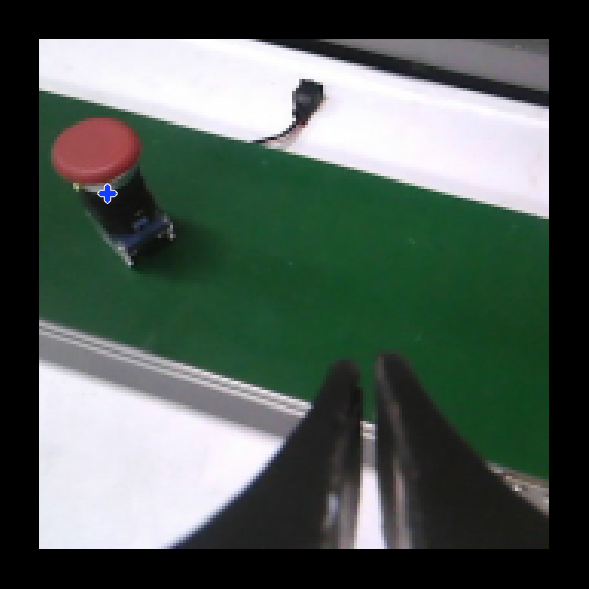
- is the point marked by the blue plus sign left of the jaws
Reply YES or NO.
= YES
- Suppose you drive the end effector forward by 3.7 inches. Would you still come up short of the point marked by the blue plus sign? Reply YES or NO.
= YES
